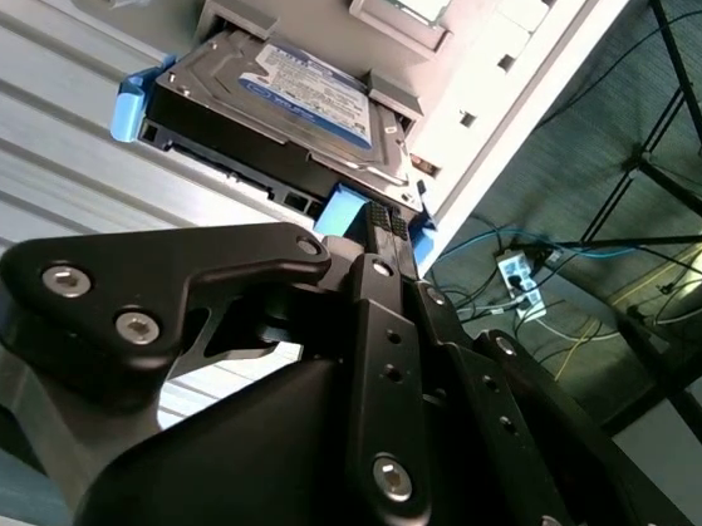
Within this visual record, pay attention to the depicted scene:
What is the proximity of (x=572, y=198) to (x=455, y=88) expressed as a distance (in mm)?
1072

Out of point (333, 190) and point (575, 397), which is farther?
point (575, 397)

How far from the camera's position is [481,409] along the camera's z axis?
8.5 centimetres

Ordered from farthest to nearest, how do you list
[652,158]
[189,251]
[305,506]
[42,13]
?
[652,158] → [42,13] → [189,251] → [305,506]

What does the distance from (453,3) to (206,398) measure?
1.236 ft

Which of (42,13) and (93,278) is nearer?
(93,278)

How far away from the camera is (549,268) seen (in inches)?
50.76

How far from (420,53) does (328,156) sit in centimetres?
14.4

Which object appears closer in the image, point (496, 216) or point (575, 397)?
point (496, 216)

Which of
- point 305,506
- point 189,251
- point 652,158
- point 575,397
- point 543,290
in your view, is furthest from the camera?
point 575,397

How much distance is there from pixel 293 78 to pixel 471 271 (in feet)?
3.960

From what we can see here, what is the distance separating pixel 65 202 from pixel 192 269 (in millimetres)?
319

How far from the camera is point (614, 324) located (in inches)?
54.89

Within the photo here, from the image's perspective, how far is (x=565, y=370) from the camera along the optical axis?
5.098ft

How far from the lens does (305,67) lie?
0.840 ft

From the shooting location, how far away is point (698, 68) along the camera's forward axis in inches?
43.41

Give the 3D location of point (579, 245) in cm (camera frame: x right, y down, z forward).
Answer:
(53.7, -4.1, 117.3)

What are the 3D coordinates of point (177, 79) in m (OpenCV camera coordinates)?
(-0.058, -0.061, 0.165)

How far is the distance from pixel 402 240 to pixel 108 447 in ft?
0.343

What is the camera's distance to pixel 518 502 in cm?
6.9

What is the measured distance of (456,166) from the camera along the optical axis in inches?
13.34

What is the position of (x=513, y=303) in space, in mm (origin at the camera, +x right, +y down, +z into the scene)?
(453, 113, 1396)

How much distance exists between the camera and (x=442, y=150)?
1.091ft
